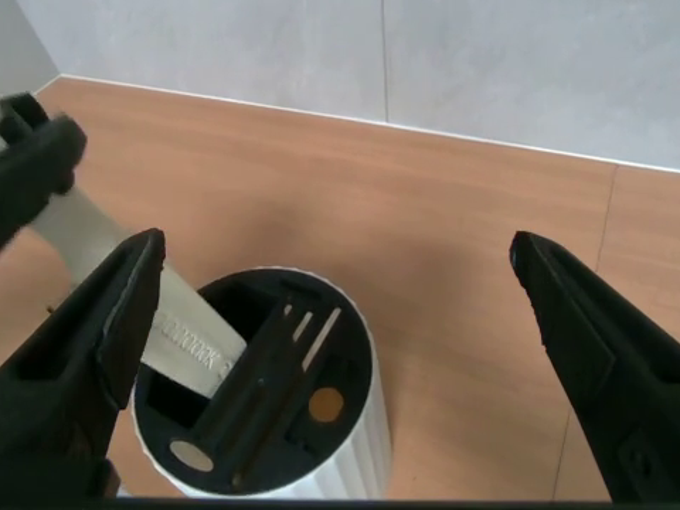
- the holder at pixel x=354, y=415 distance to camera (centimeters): 25.3
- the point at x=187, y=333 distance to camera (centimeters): 24.8
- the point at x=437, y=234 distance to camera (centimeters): 61.2
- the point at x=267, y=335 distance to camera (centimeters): 28.7
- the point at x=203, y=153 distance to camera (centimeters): 80.7
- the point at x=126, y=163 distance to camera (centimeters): 82.2
